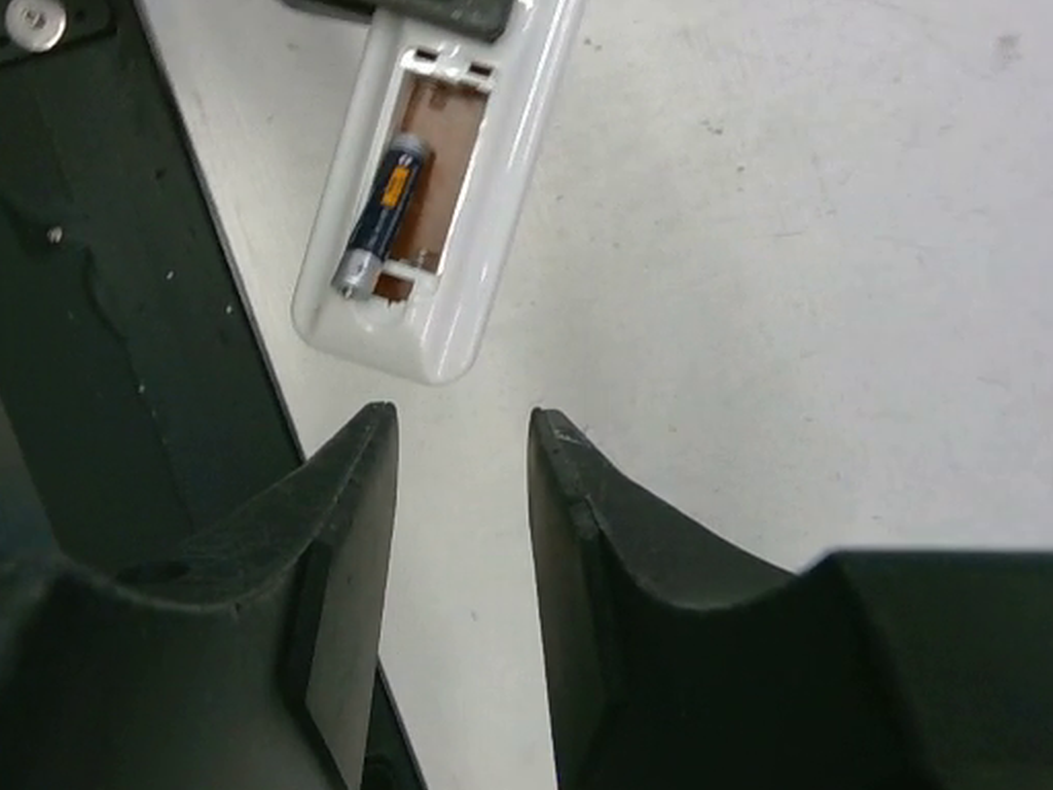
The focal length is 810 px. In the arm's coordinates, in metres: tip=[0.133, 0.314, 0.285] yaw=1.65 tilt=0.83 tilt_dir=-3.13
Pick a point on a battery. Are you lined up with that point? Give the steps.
Battery: pixel (404, 161)
Spot straight below the gripper: (447, 390)
Gap right in the picture ~ -0.010 m
Gap up in the picture ~ 0.055 m
Picture right, in the arm's axes = (cos(yaw), sin(yaw)) = (cos(1.65), sin(1.65)) = (-0.079, 0.997)
Picture up, in the arm's axes = (-sin(yaw), cos(yaw)) = (-0.997, -0.079)
Move = gap right * picture right + gap up * picture up = -0.010 * (-0.079, 0.997) + 0.055 * (-0.997, -0.079) = (-0.054, -0.014) m
Goal = tip + move = (0.133, 0.314) + (-0.054, -0.014) = (0.079, 0.300) m
Length of the move = sqrt((-0.054)**2 + (-0.014)**2) = 0.056 m
Lined up (within 0.02 m)? 0.056 >= 0.02, so no
